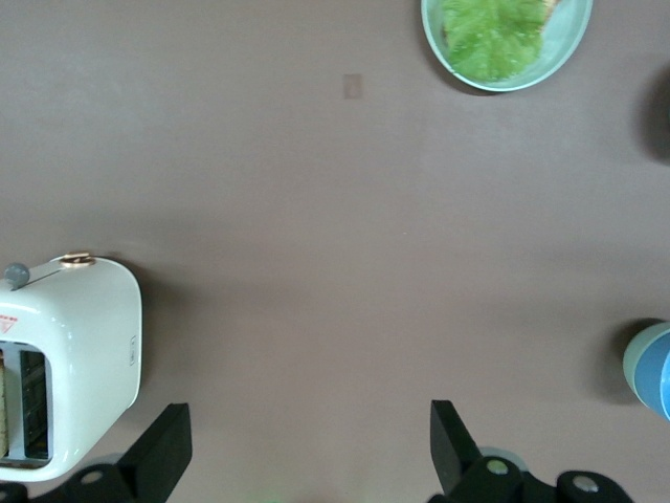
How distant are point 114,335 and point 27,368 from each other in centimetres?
8.9

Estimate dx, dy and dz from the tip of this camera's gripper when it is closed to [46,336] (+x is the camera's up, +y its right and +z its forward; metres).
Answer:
(-0.020, -0.287, 0.246)

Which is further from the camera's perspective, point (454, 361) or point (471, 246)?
point (454, 361)

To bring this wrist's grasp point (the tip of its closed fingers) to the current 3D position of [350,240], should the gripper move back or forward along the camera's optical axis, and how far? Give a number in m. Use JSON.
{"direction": "forward", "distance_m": 0.388}

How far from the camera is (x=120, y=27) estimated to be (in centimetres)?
48.7

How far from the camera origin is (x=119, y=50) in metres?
0.492

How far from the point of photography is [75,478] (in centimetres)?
10.3

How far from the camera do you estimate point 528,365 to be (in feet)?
1.967

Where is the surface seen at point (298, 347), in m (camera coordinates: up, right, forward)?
(-0.132, -0.057, 0.588)

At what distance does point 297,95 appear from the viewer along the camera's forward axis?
507 millimetres

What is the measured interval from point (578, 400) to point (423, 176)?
421mm

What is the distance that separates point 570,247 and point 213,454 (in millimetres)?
612

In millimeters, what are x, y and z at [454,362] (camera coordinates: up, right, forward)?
(-156, 172, 597)

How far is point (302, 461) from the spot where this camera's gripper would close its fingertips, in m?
0.539

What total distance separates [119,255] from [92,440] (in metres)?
0.234

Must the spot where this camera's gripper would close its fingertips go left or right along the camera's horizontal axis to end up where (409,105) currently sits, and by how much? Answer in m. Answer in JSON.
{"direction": "right", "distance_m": 0.101}

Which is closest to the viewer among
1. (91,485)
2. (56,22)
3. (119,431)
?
(91,485)

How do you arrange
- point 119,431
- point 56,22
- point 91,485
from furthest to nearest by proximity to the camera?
point 119,431 > point 56,22 > point 91,485

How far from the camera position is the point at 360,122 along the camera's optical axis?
1.693 feet

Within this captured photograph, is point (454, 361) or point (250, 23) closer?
point (250, 23)

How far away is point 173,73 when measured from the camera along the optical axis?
499mm

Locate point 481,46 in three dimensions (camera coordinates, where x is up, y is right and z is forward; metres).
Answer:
(0.243, 0.166, 0.467)

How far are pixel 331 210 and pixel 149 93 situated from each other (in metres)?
0.270

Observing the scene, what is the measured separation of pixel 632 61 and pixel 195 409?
0.760 meters

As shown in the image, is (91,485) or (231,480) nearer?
(91,485)

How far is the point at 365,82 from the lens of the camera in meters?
0.505

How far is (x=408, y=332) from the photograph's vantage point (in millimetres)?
585
